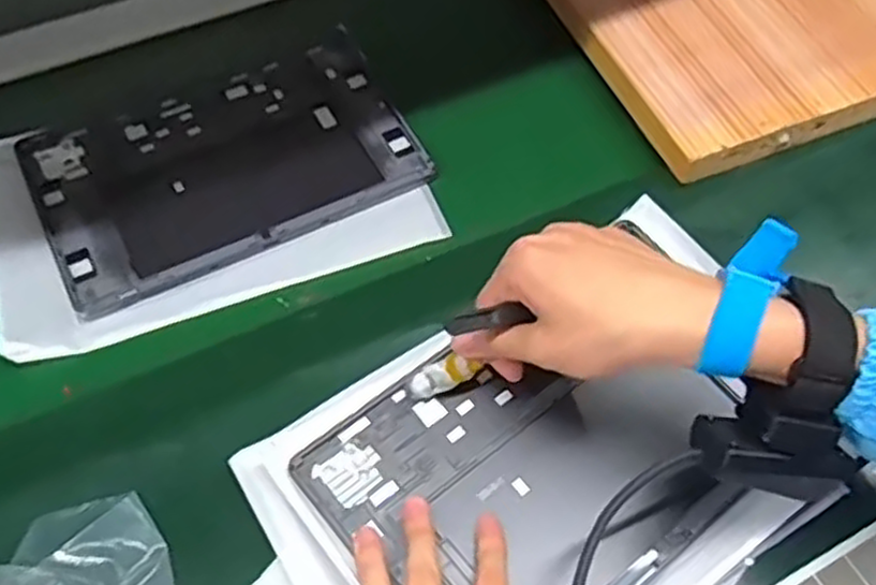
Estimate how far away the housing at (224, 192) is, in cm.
56.2
